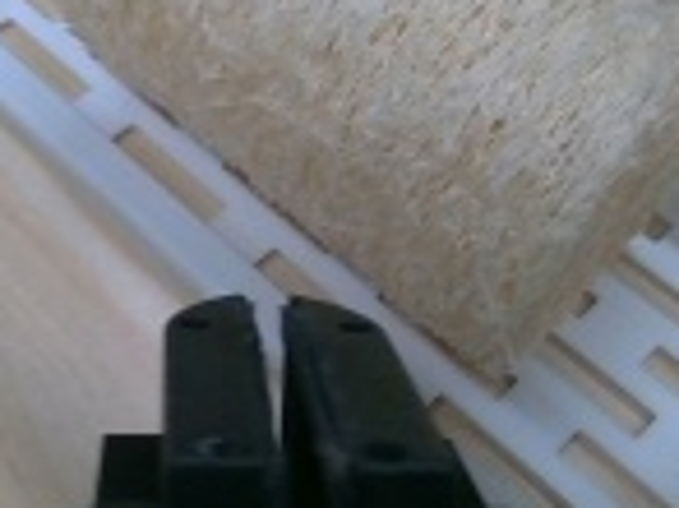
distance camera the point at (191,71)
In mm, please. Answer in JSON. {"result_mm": 125}
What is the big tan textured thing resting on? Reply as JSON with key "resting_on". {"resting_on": "white slotted surface"}
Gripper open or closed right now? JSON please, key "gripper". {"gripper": "closed"}
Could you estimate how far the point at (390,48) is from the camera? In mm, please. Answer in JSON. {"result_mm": 113}
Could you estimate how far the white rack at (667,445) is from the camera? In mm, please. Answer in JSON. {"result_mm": 139}
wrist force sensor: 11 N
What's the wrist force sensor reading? The wrist force sensor reads 11 N.
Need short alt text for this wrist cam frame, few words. Black gripper near fibrous tan item
